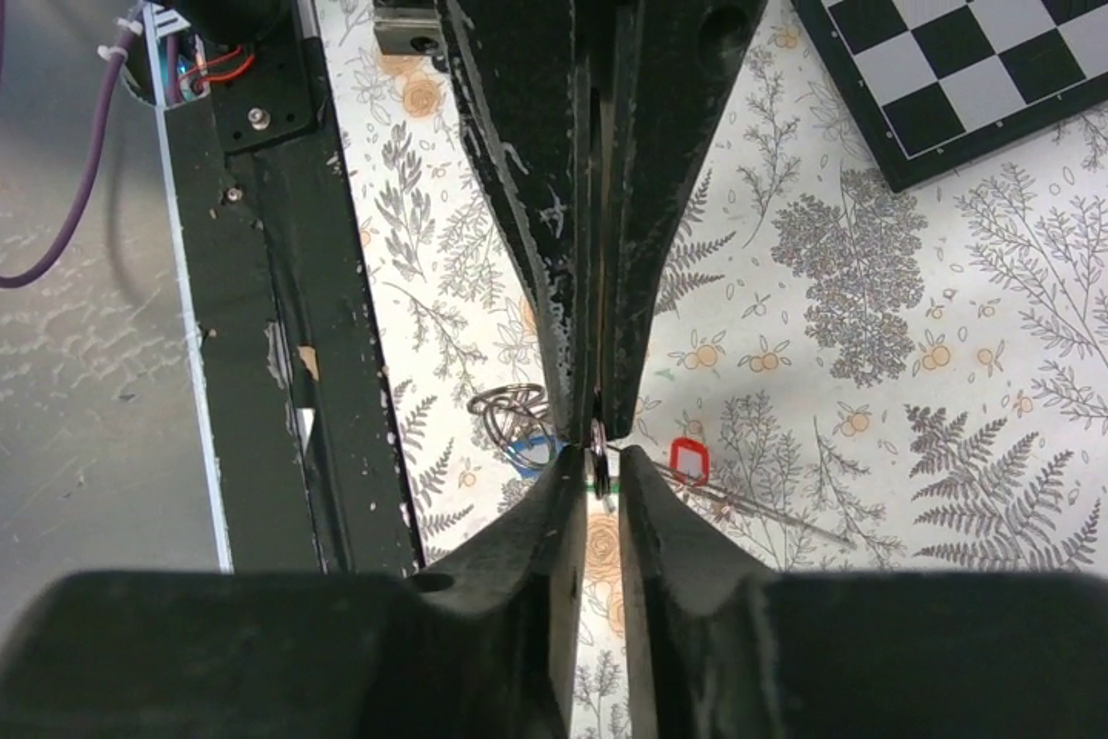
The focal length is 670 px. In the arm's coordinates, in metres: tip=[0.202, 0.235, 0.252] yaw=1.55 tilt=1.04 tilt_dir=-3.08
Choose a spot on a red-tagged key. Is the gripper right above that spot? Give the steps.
Red-tagged key: at (691, 462)
Going straight down, the gripper lands at: (664, 474)
Offset right in the picture ≈ 0.016 m
Offset up in the picture ≈ 0.006 m
Picture right, in the arm's axes = (cos(yaw), sin(yaw)) = (cos(1.55), sin(1.55)) = (0.021, 1.000)
Picture up, in the arm's axes = (-sin(yaw), cos(yaw)) = (-1.000, 0.021)
Move = offset right × picture right + offset up × picture up = 0.016 × (0.021, 1.000) + 0.006 × (-1.000, 0.021) = (-0.006, 0.016) m
New position = tip + move = (0.202, 0.235) + (-0.006, 0.016) = (0.196, 0.251) m
Length of the move = √((-0.006)² + 0.016²) = 0.017 m
Lined up (within 0.02 m)? 0.017 < 0.02, so yes
